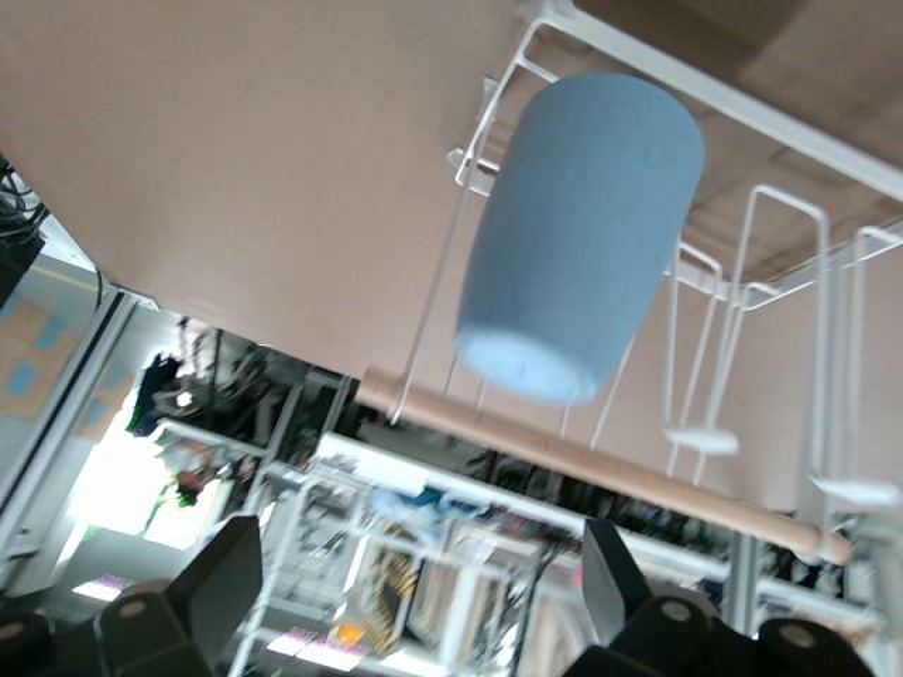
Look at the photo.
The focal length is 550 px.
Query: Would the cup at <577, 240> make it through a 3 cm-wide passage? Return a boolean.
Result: False
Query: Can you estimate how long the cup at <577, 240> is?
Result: 11.9 cm
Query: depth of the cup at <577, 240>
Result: 17.4 cm
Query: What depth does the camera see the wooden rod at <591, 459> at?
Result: 24.1 cm
